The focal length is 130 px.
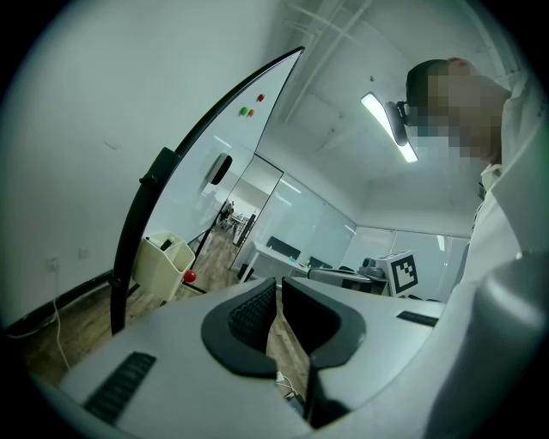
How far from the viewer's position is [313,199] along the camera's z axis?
2.689 m

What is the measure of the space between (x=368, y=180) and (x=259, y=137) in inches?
133.53

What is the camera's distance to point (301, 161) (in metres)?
2.620

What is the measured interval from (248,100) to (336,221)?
2.945 m

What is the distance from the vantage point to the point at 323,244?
2.732m

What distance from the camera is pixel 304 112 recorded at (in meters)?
2.110

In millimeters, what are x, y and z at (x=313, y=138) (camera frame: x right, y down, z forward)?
(903, -1887, 2662)

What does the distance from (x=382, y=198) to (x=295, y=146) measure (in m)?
2.430

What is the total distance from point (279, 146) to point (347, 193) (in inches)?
75.72

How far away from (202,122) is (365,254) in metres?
3.284

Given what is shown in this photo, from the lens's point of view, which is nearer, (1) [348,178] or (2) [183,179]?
(2) [183,179]

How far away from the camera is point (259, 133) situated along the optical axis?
80.3 cm

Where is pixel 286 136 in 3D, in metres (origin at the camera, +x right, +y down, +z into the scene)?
(0.264, -1.839, 2.551)

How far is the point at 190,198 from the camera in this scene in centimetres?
37.7

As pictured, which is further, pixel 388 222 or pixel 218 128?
pixel 388 222

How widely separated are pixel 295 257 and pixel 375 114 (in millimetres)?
2638

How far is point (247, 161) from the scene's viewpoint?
1.169 m

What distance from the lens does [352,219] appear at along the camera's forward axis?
2880 millimetres

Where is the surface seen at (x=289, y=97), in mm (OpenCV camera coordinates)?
(264, -2226, 1821)

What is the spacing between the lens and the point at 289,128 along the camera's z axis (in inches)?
100.56

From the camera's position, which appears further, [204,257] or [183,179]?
[204,257]
